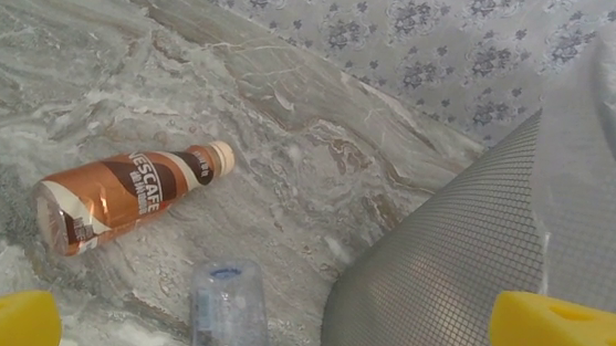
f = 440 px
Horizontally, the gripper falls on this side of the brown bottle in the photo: right
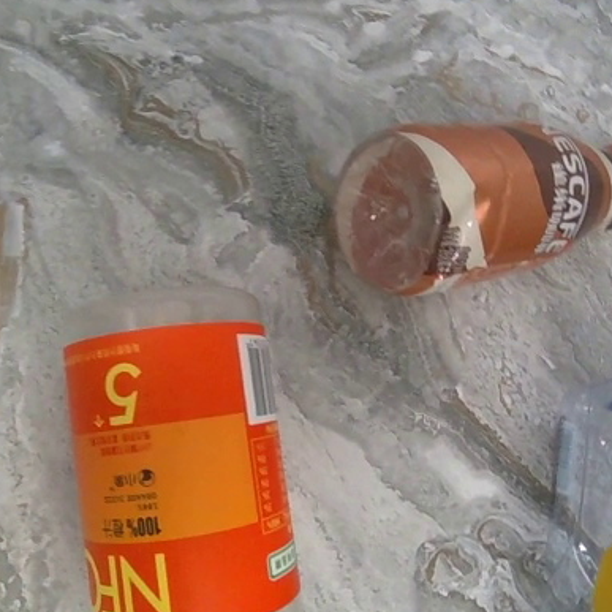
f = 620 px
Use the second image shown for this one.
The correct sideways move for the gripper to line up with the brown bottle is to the right.
